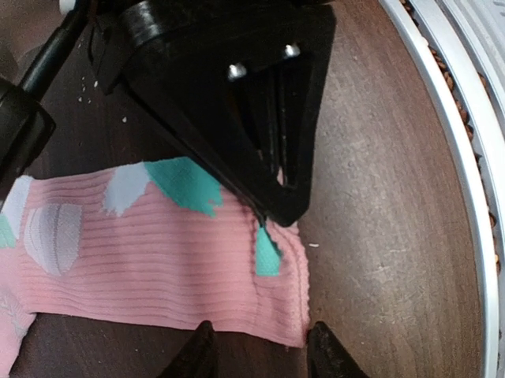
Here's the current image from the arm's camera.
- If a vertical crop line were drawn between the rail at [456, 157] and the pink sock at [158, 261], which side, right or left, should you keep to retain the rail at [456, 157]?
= right
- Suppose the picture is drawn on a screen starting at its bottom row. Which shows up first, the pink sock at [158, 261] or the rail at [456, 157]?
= the pink sock
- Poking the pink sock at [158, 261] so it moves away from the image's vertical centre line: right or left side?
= right
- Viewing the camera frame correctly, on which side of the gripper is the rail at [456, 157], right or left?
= right
